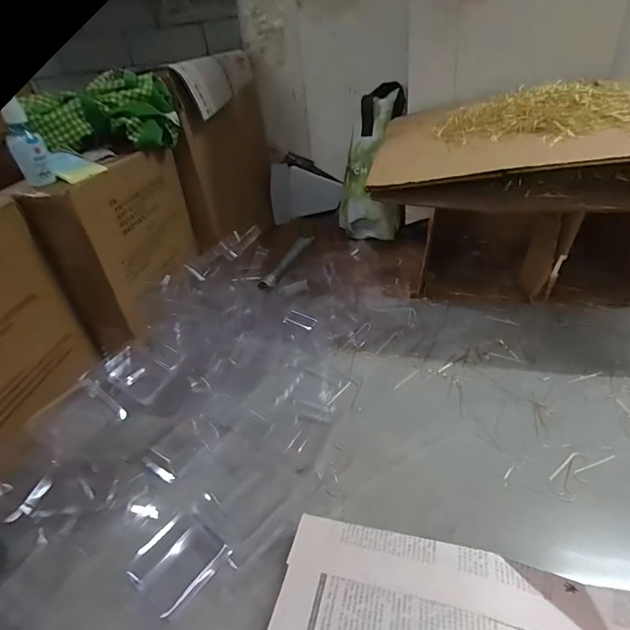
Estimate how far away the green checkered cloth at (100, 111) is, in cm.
63.9
